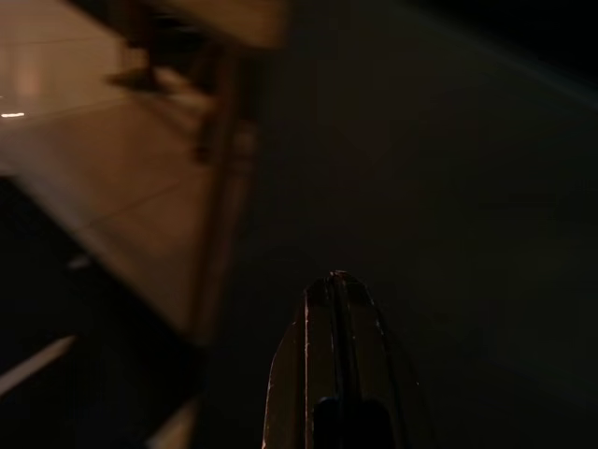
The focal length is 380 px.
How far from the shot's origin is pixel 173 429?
79.4 cm

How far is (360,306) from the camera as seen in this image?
0.090m

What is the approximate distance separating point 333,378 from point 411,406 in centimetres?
1.5

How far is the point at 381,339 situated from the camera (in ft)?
0.270

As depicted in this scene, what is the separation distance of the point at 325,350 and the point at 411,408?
0.019 m

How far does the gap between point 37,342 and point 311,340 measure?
96.8 cm

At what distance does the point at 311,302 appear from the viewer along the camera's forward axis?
3.62 inches

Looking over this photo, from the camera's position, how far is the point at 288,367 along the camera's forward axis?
7.9cm

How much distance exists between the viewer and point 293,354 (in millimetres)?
81

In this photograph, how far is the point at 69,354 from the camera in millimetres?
824

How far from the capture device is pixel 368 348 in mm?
79

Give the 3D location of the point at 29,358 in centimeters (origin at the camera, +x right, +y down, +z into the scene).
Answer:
(-57.4, 29.5, 80.3)

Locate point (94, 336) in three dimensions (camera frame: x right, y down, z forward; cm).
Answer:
(-46.6, 26.4, 85.9)

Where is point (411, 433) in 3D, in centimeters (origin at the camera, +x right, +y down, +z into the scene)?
(2.0, 3.8, 6.6)

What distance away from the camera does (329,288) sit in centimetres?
9.6
